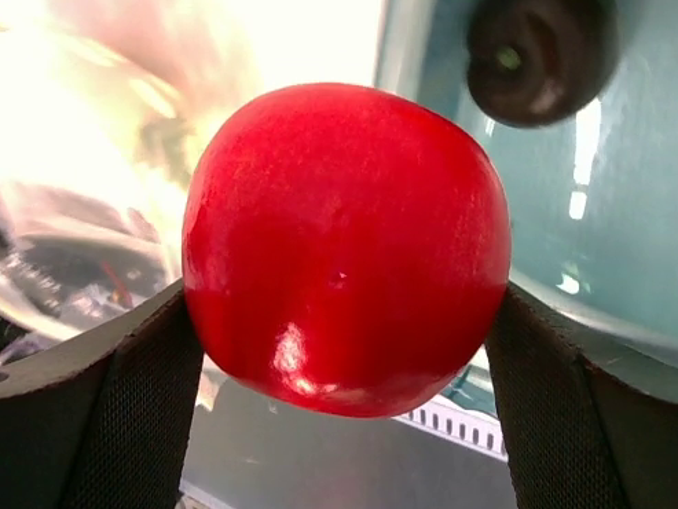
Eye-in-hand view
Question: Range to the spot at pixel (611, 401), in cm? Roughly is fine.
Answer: ~8cm.

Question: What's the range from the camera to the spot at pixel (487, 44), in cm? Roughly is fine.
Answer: ~22cm.

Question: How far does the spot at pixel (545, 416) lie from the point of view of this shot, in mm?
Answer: ~112mm.

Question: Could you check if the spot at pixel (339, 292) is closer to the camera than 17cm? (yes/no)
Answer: Yes.

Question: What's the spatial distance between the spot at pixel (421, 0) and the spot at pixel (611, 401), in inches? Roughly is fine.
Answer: ~11in.

